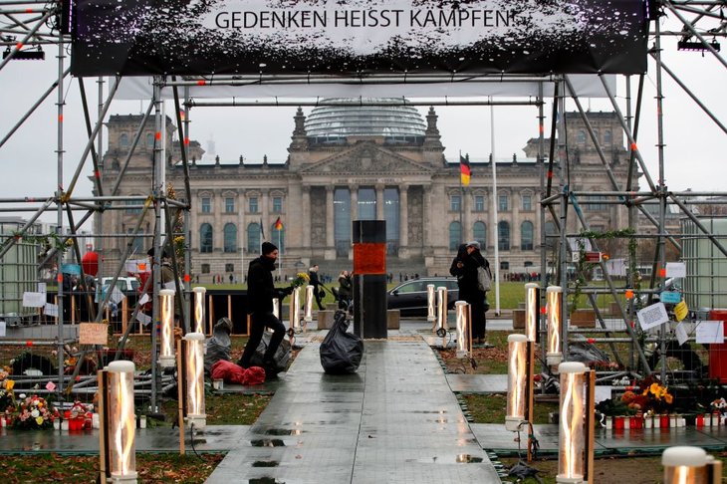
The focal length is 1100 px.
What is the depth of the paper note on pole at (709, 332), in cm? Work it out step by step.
Edge pixels: (695, 332), (724, 332)
Real size ≈ 33.2 cm
Apparent size = 724 − 695 = 29 px
Distance from the camera = focal length × real size / apparent size = 1100 × 33.2 / 29 = 1259.3 cm
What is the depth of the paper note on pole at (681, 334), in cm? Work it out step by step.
Edge pixels: (680, 322), (682, 344)
Real size ≈ 26.0 cm
Apparent size = √((682 − 680)² + (344 − 322)²) = 22 px
Distance from the camera = focal length × real size / apparent size = 1100 × 26.0 / 22 = 1300.0 cm
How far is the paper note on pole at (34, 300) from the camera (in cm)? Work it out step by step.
Edge pixels: (22, 299), (46, 300)
Real size ≈ 28.3 cm
Apparent size = √((46 − 22)² + (300 − 299)²) = 24 px
Distance from the camera = focal length × real size / apparent size = 1100 × 28.3 / 24 = 1297.1 cm
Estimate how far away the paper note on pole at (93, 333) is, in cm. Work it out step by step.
Edge pixels: (78, 334), (108, 334)
Real size ≈ 34.7 cm
Apparent size = 108 − 78 = 30 px
Distance from the camera = focal length × real size / apparent size = 1100 × 34.7 / 30 = 1272.3 cm
